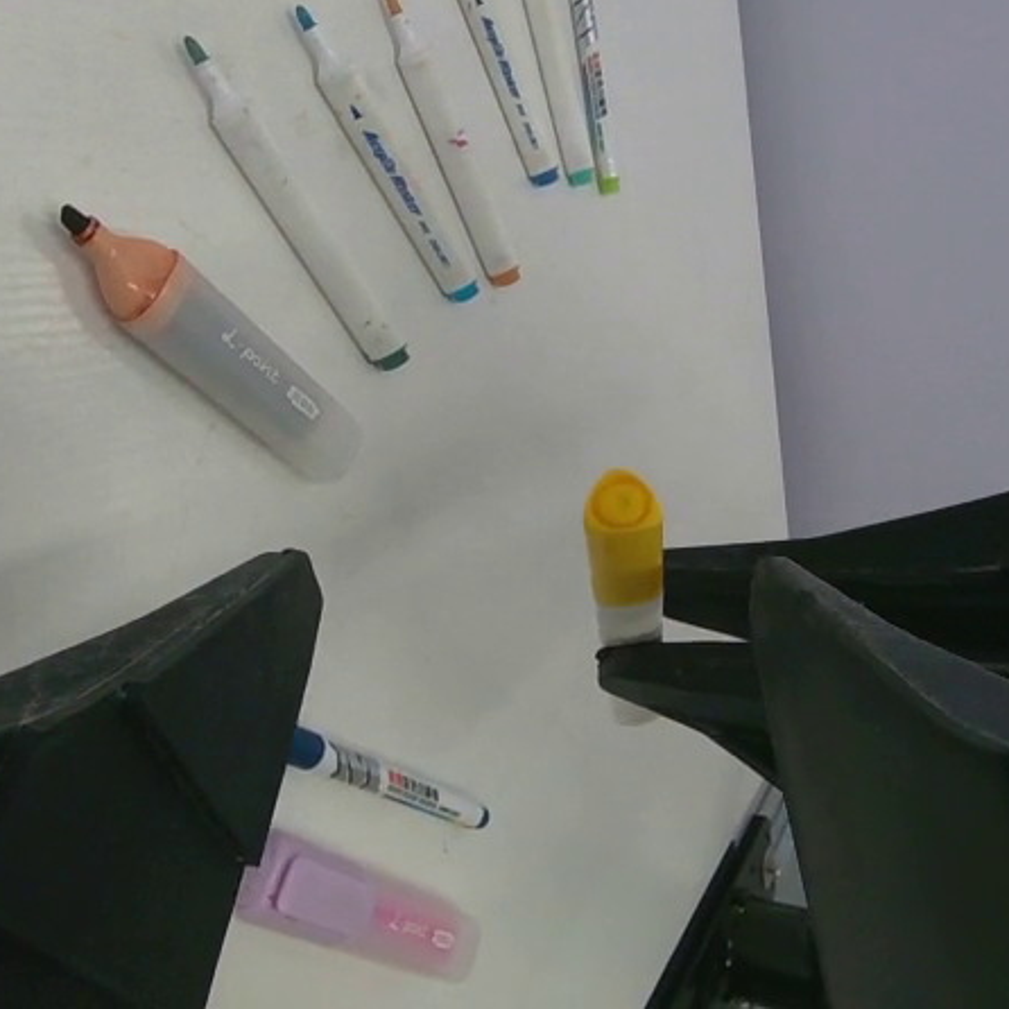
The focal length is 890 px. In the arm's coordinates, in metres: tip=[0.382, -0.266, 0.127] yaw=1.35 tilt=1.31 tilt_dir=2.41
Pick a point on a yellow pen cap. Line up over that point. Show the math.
Yellow pen cap: pixel (625, 512)
Where the gripper would land: (100, 568)
Offset right in the image ≈ -0.003 m
Offset up in the image ≈ 0.010 m
Image right, in the arm's axes = (cos(yaw), sin(yaw)) = (cos(1.35), sin(1.35)) = (0.219, 0.976)
Image up, in the arm's axes = (-sin(yaw), cos(yaw)) = (-0.976, 0.219)
Move = offset right × image right + offset up × image up = -0.003 × (0.219, 0.976) + 0.010 × (-0.976, 0.219) = (-0.010, -0.001) m
Target = tip + move = (0.382, -0.266) + (-0.010, -0.001) = (0.372, -0.267) m
Length of the move = √((-0.010)² + (-0.001)²) = 0.010 m
Lined up before the move (within 0.02 m)? 0.010 < 0.02, so yes
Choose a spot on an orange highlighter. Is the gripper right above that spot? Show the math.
Orange highlighter: pixel (157, 295)
Where the gripper would land: (100, 568)
Offset right in the image ≈ 0.001 m
Offset up in the image ≈ 0.065 m
Image right, in the arm's axes = (cos(yaw), sin(yaw)) = (cos(1.35), sin(1.35)) = (0.219, 0.976)
Image up, in the arm's axes = (-sin(yaw), cos(yaw)) = (-0.976, 0.219)
Move = offset right × image right + offset up × image up = 0.001 × (0.219, 0.976) + 0.065 × (-0.976, 0.219) = (-0.063, 0.015) m
Target = tip + move = (0.382, -0.266) + (-0.063, 0.015) = (0.319, -0.251) m
Length of the move = √((-0.063)² + 0.015²) = 0.065 m
Lined up (within 0.02 m)? 0.065 ≥ 0.02, so no
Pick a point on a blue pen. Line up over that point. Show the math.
Blue pen: pixel (317, 754)
Where the gripper would land: (100, 568)
Offset right in the image ≈ 0.068 m
Offset up in the image ≈ -0.053 m
Image right, in the arm's axes = (cos(yaw), sin(yaw)) = (cos(1.35), sin(1.35)) = (0.219, 0.976)
Image up, in the arm's axes = (-sin(yaw), cos(yaw)) = (-0.976, 0.219)
Move = offset right × image right + offset up × image up = 0.068 × (0.219, 0.976) + (-0.053) × (-0.976, 0.219) = (0.067, 0.055) m
Target = tip + move = (0.382, -0.266) + (0.067, 0.055) = (0.449, -0.211) m
Length of the move = √(0.067² + 0.055²) = 0.087 m
Lined up before the move (within 0.02 m)? 0.087 ≥ 0.02, so no
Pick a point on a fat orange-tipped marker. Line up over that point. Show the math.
Fat orange-tipped marker: pixel (449, 139)
Where the gripper would land: (100, 568)
Offset right in the image ≈ 0.116 m
Offset up in the image ≈ 0.155 m
Image right, in the arm's axes = (cos(yaw), sin(yaw)) = (cos(1.35), sin(1.35)) = (0.219, 0.976)
Image up, in the arm's axes = (-sin(yaw), cos(yaw)) = (-0.976, 0.219)
Move = offset right × image right + offset up × image up = 0.116 × (0.219, 0.976) + 0.155 × (-0.976, 0.219) = (-0.126, 0.147) m
Target = tip + move = (0.382, -0.266) + (-0.126, 0.147) = (0.256, -0.119) m
Length of the move = √((-0.126)² + 0.147²) = 0.194 m
Lined up before the move (within 0.02 m)? 0.194 ≥ 0.02, so no
